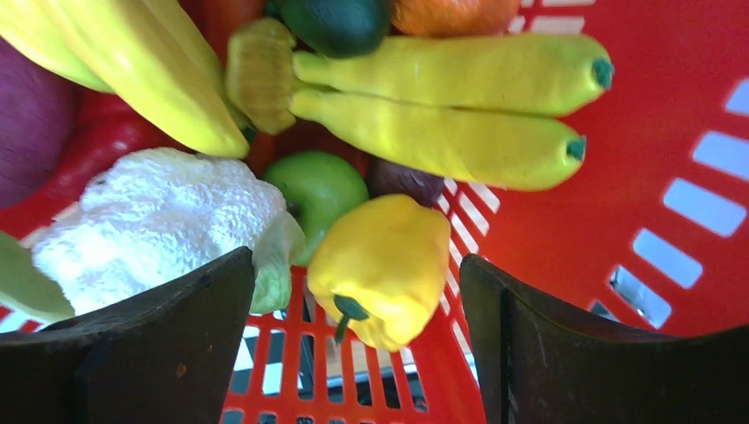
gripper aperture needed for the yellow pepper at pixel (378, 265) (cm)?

6.9 cm.

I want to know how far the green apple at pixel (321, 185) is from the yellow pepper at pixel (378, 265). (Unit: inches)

2.6 in.

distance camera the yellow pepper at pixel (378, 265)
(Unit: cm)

19.0 cm.

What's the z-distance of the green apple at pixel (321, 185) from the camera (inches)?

9.0 in.

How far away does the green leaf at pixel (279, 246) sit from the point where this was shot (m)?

0.167 m.

